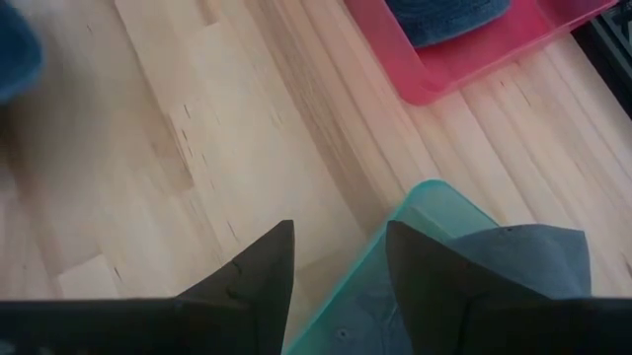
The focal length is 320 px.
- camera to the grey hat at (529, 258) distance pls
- 0.168 m or so.
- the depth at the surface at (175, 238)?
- The camera is 0.272 m from the surface at (175, 238).
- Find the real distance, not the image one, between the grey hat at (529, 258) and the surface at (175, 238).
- It's about 0.255 m.
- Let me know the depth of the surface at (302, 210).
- Estimated at 0.278 m.
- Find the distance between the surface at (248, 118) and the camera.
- Approximately 0.293 m.
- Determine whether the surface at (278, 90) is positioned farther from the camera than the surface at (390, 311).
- yes
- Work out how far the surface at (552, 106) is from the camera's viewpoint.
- Somewhere near 0.299 m.
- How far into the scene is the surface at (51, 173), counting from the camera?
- Approximately 0.282 m.
